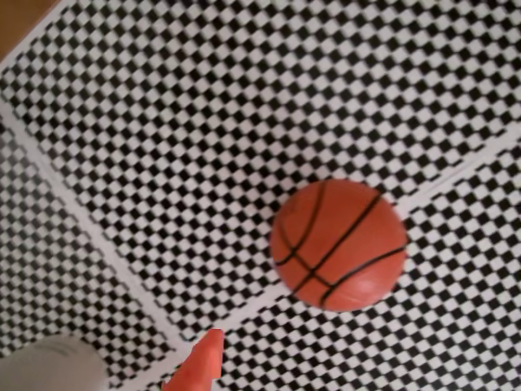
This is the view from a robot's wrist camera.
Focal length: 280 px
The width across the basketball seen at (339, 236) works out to 5.8cm.
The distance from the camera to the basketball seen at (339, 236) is 11.5cm.
